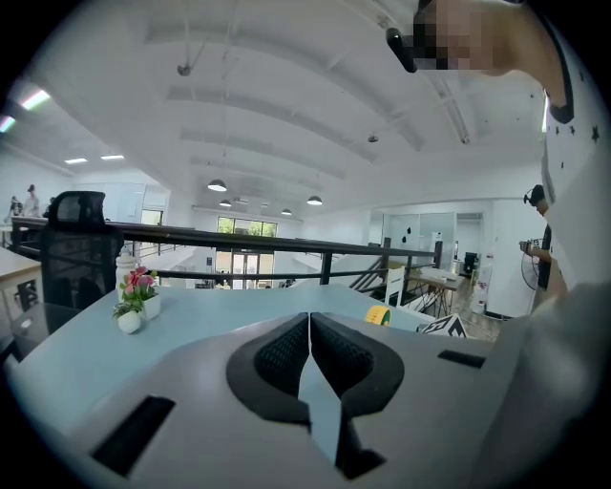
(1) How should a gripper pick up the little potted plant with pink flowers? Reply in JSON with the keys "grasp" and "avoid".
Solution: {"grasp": "hold the white pot gently and keep it upright", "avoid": "squeezing the petals or leaves"}
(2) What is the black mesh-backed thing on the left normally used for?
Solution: Sitting at a desk
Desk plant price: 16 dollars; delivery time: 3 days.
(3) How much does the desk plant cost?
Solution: The desk plant costs 16 dollars.
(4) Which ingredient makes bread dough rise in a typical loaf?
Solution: Yeast
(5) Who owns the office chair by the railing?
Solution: Can't tell from the photo
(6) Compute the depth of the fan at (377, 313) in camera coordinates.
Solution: Approximately 0.8 feet.
